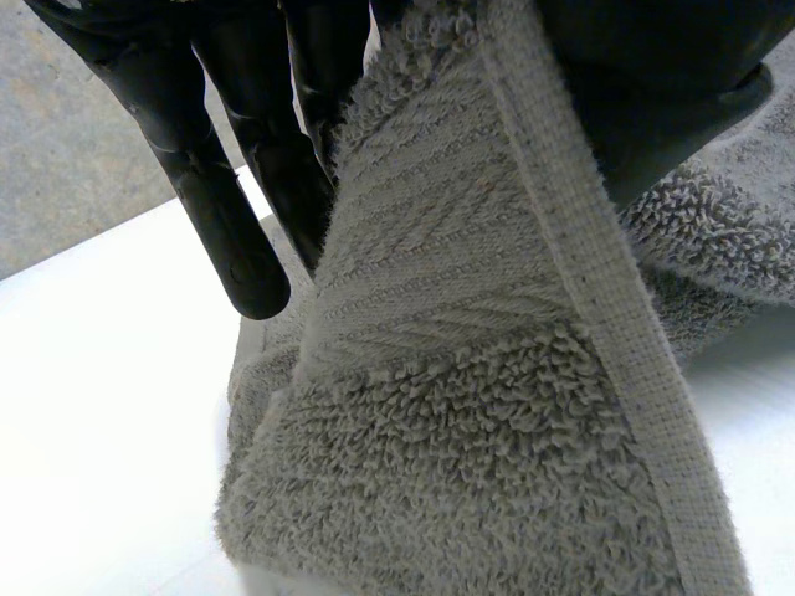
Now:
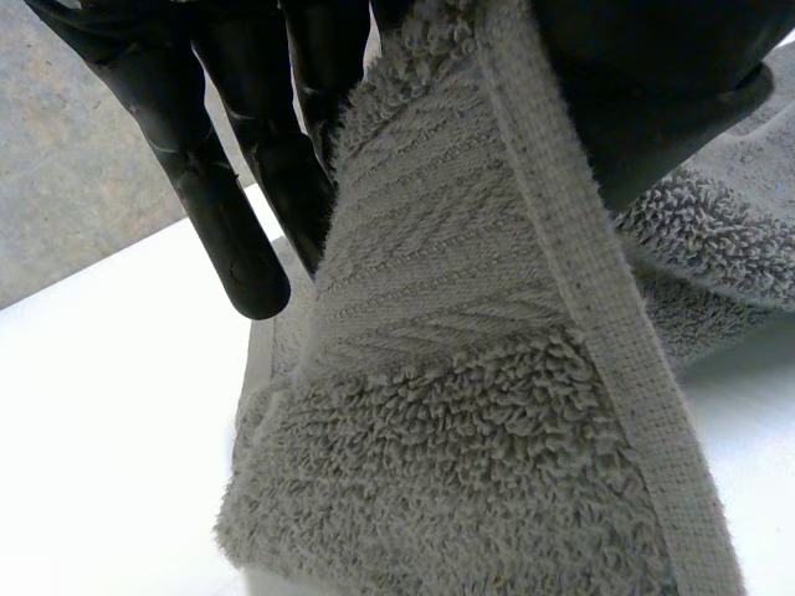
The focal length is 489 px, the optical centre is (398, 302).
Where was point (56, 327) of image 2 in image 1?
[47, 302]
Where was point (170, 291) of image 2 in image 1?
[164, 268]
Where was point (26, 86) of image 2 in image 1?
[16, 54]
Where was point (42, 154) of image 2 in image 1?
[34, 126]
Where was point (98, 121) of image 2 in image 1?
[91, 93]
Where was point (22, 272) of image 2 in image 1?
[13, 247]
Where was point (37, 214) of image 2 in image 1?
[29, 188]
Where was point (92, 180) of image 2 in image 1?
[85, 155]
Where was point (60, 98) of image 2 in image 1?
[52, 69]
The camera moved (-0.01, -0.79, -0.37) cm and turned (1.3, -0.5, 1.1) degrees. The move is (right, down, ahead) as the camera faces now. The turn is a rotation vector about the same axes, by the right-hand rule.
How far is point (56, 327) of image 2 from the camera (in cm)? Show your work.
Match in image 1: (47, 302)
Lens distortion: small
Corrected for the turn = (47, 302) rotated by (-1.3, 0.5, -1.1) degrees = (53, 320)
Parallax in y = 320 - 327 = -7 px, too small to triangulate
Depth by eye ≈ 48.2 cm
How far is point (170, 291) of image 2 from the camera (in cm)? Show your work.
Match in image 1: (164, 268)
Lens distortion: small
Corrected for the turn = (164, 268) rotated by (-1.3, 0.5, -1.1) degrees = (169, 284)
Parallax in y = 284 - 291 = -7 px, too small to triangulate
Depth by eye ≈ 48.3 cm
